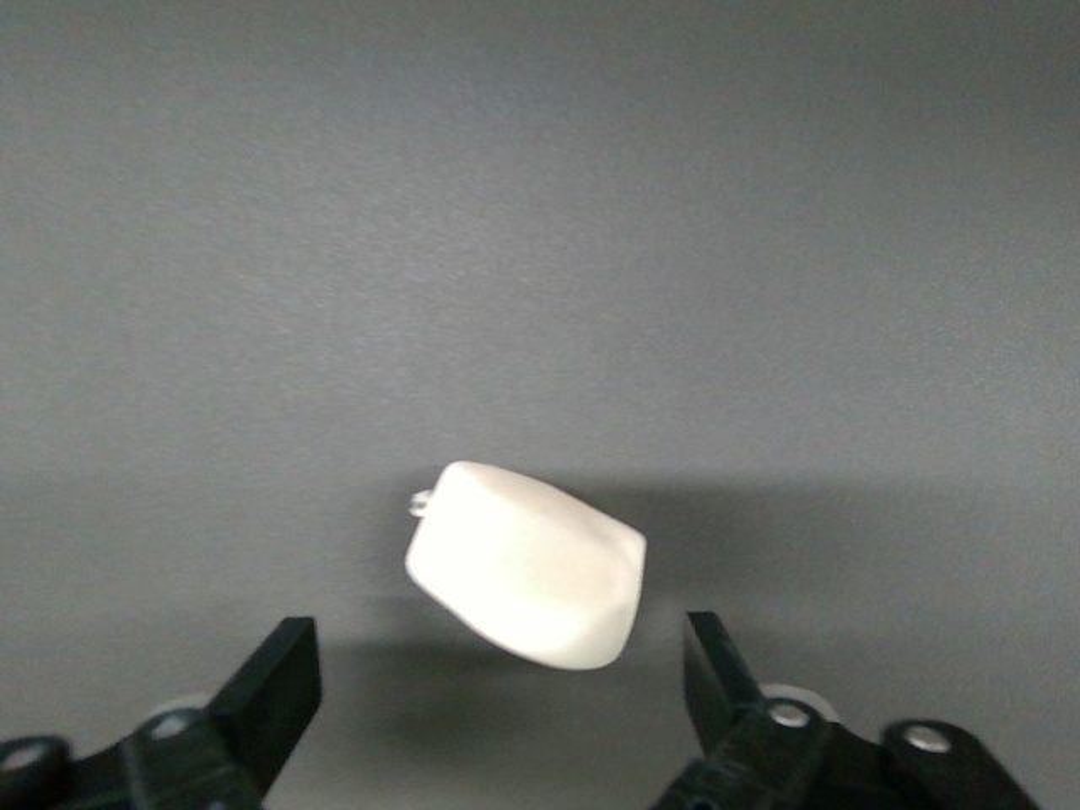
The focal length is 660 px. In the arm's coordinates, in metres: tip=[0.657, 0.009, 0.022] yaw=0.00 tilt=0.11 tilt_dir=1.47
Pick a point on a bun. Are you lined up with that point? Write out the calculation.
Bun: pixel (527, 566)
Spot straight below the gripper: (504, 659)
Error right in the picture ≈ 0.006 m
Error up in the picture ≈ 0.023 m
Picture right, in the arm's axes = (cos(yaw), sin(yaw)) = (cos(0.00), sin(0.00)) = (1.000, 0.000)
Picture up, in the arm's axes = (-sin(yaw), cos(yaw)) = (0.000, 1.000)
Move = error right × picture right + error up × picture up = 0.006 × (1.000, 0.000) + 0.023 × (0.000, 1.000) = (0.006, 0.023) m
New position = tip + move = (0.657, 0.009) + (0.006, 0.023) = (0.663, 0.032) m
Distance to move = √(0.006² + 0.023²) = 0.024 m
Lined up (within 0.02 m)? 0.024 ≥ 0.02, so no
